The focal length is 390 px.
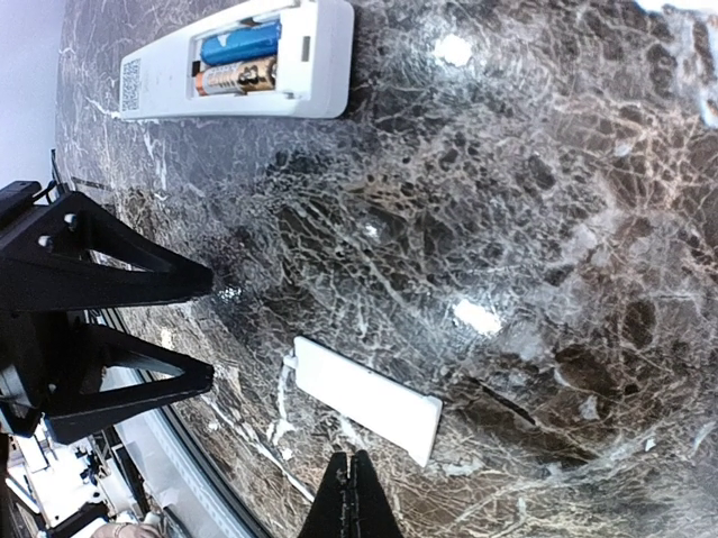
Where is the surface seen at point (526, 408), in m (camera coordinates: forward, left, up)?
(0.089, -0.044, -0.036)

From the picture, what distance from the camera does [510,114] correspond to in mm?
75

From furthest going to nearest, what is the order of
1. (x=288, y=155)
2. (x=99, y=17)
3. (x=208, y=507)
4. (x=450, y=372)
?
(x=208, y=507) → (x=99, y=17) → (x=288, y=155) → (x=450, y=372)

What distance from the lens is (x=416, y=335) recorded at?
0.107 metres

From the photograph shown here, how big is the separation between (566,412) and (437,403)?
39mm

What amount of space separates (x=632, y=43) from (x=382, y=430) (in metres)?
0.132

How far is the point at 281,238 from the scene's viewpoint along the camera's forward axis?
135 mm

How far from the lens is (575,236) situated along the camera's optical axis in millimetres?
73

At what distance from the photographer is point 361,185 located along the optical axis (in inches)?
4.20

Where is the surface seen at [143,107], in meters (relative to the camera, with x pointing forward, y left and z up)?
(0.146, 0.098, 0.074)

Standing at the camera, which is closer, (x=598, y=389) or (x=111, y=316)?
(x=598, y=389)

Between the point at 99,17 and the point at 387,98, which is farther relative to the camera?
the point at 99,17

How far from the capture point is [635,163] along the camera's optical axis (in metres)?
0.061

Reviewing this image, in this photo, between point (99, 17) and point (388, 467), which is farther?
point (99, 17)

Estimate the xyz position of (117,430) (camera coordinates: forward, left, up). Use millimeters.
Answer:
(654, 509, -343)

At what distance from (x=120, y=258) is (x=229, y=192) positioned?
0.181ft

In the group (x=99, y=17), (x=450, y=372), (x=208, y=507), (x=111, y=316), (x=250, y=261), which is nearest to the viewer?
(x=450, y=372)

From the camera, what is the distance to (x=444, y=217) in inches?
3.65

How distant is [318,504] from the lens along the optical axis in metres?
0.067

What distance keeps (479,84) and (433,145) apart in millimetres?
19

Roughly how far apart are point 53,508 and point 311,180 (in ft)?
12.101

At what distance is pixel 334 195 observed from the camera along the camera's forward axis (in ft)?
0.375

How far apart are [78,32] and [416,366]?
1.616ft
